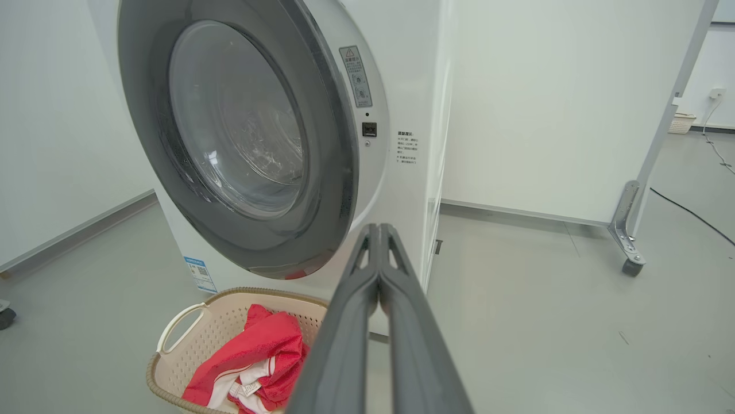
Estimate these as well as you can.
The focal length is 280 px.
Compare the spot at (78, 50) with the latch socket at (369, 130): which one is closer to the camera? That's the latch socket at (369, 130).
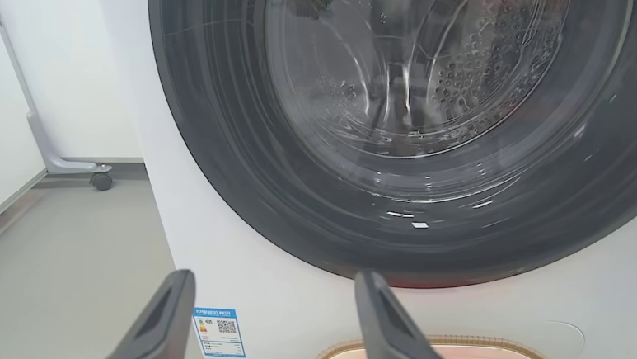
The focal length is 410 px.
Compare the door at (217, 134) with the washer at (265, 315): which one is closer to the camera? That's the door.
